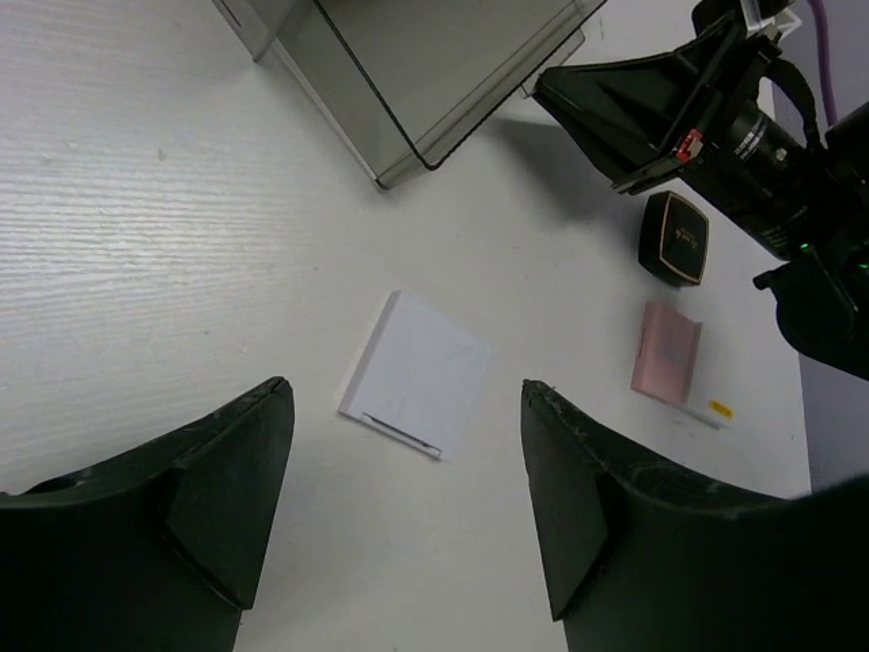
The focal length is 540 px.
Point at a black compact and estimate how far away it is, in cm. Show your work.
Location: (674, 237)
Edge pixels: (669, 282), (679, 196)
Apparent size = √((679 - 669)² + (282 - 196)²) = 87 px
Physical size ≈ 7.0 cm
Depth = focal length × physical size / apparent size = 540 × 7.0 / 87 = 43.4 cm
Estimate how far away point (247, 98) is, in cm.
26.7
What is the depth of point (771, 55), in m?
0.297
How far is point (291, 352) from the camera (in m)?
0.276
